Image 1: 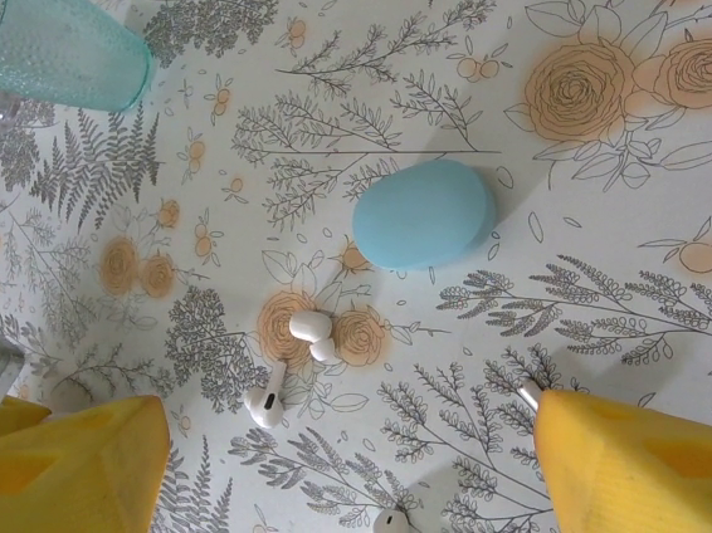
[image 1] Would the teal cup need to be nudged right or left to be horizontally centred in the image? Right
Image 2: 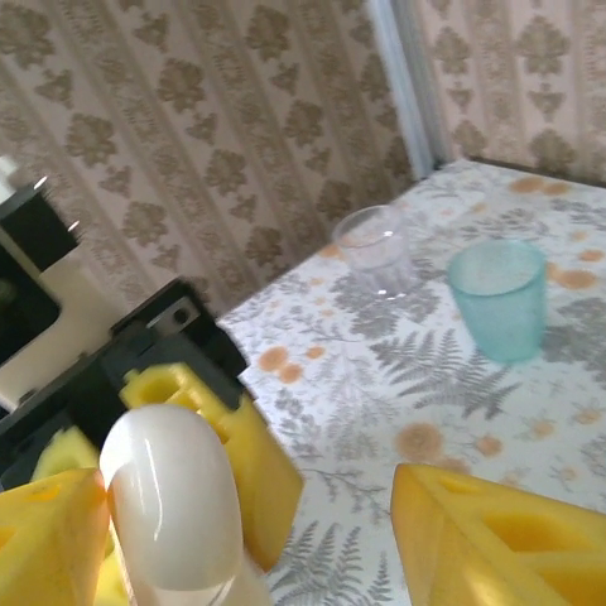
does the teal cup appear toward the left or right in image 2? Right
